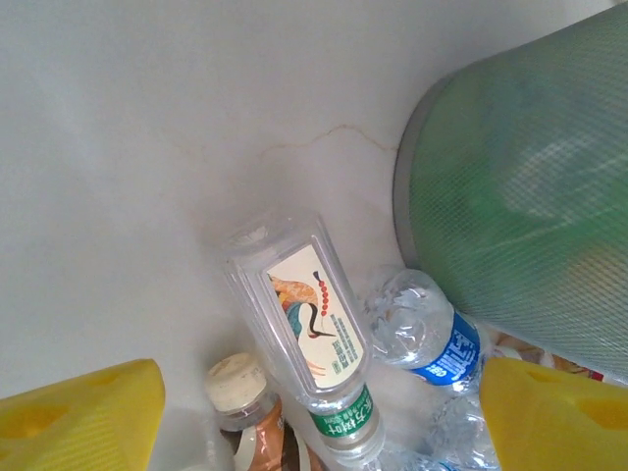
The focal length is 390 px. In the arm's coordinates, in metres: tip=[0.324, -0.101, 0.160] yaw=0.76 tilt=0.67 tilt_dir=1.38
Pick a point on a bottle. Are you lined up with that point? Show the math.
Bottle: at (422, 336)
Spot straight below the gripper: (182, 282)
Gap right in the picture ≈ 0.121 m
Gap up in the picture ≈ -0.037 m
Picture right, in the arm's axes = (cos(yaw), sin(yaw)) = (cos(0.76), sin(0.76)) = (0.725, 0.689)
Picture up, in the arm's axes = (-sin(yaw), cos(yaw)) = (-0.689, 0.725)
Move = gap right × picture right + gap up × picture up = 0.121 × (0.725, 0.689) + (-0.037) × (-0.689, 0.725) = (0.113, 0.057) m
Goal = tip + move = (0.324, -0.101) + (0.113, 0.057) = (0.437, -0.044) m
Distance to move = √(0.113² + 0.057²) = 0.127 m
Lined up (within 0.02 m)? 0.127 ≥ 0.02, so no
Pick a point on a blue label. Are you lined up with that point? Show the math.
Blue label: at (456, 362)
Spot straight below the gripper: (182, 282)
Gap right in the picture ≈ 0.156 m
Gap up in the picture ≈ -0.062 m
Picture right, in the arm's axes = (cos(yaw), sin(yaw)) = (cos(0.76), sin(0.76)) = (0.725, 0.689)
Picture up, in the arm's axes = (-sin(yaw), cos(yaw)) = (-0.689, 0.725)
Move = gap right × picture right + gap up × picture up = 0.156 × (0.725, 0.689) + (-0.062) × (-0.689, 0.725) = (0.156, 0.063) m
Goal = tip + move = (0.324, -0.101) + (0.156, 0.063) = (0.480, -0.038) m
Distance to move = √(0.156² + 0.063²) = 0.168 m
Lined up (within 0.02 m)? 0.168 ≥ 0.02, so no
